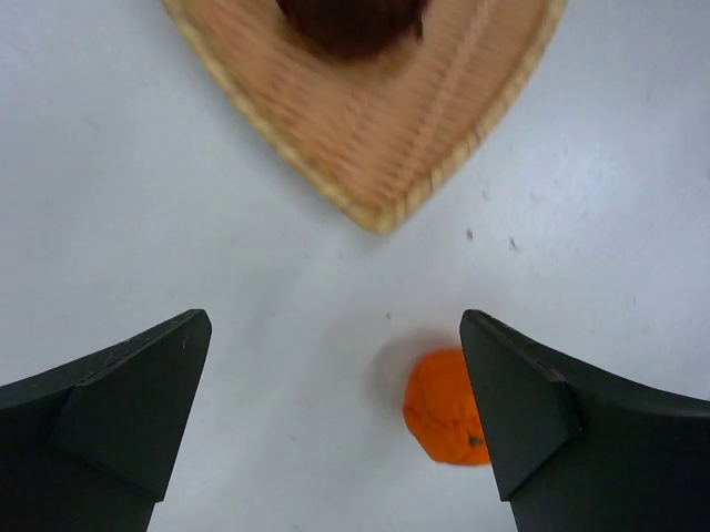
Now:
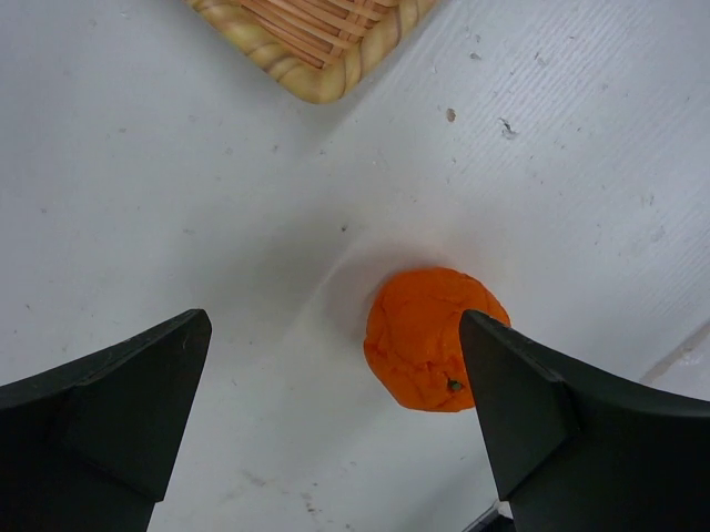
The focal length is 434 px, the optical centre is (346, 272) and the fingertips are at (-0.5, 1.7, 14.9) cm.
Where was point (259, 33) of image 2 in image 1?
[340, 189]
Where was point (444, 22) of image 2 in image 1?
[462, 175]
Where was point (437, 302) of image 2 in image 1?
[460, 374]
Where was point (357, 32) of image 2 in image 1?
[403, 188]
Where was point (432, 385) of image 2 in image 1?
[456, 440]
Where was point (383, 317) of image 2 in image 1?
[418, 386]
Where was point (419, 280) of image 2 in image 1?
[447, 357]
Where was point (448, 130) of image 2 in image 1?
[468, 245]
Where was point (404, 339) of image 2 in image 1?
[435, 402]
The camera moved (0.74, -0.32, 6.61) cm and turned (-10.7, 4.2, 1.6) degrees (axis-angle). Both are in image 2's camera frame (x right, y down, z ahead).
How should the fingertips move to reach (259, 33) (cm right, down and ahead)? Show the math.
In image 1: (340, 189)
Lens distortion: small
With the camera's turn undone = (340, 189) rotated by (10.7, -4.2, -1.6) degrees = (303, 101)
Parallax in y = 101 - 33 = 68 px
Pixels from centre = 101 - 272 = -171 px
Depth = (focal length × move down - pixels from centre × move ahead) / parallax = (434 × (-0.32) - (-171) × 6.61) / 68 = (-138.88 - (-1130.31)) / 68 = 991.43 / 68 = 14.6 cm
Right of the camera = (x - centre x) × depth / focal length = (259 - 346) × 14.6 / 434 = -2.9 cm
Down from the camera = (y - centre y) × depth / focal length = (33 - 272) × 14.6 / 434 = -8.0 cm
Offset = (right, down, depth) - fingertips = (-2.9, -8.0, 14.6) - (-0.5, 1.7, 14.9) = (-2.4, -9.7, -0.3) cm
Between the fingers? no
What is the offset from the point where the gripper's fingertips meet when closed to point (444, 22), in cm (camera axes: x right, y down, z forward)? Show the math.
In image 1: (462, 175)
Lens distortion: small
With the camera's turn undone = (462, 175) rotated by (10.7, -4.2, -1.6) degrees = (431, 85)
Parallax in y = 85 - 22 = 63 px
Pixels from centre = 85 - 272 = -187 px
Depth = (focal length × move down - pixels from centre × move ahead) / parallax = (434 × (-0.32) - (-187) × 6.61) / 63 = (-138.88 - (-1236.07)) / 63 = 1097.19 / 63 = 17.4 cm
Right of the camera = (x - centre x) × depth / focal length = (444 - 346) × 17.4 / 434 = 3.9 cm
Down from the camera = (y - centre y) × depth / focal length = (22 - 272) × 17.4 / 434 = -10.0 cm
Offset = (right, down, depth) - fingertips = (3.9, -10.0, 17.4) - (-0.5, 1.7, 14.9) = (4.4, -11.7, 2.5) cm
Between the fingers? no
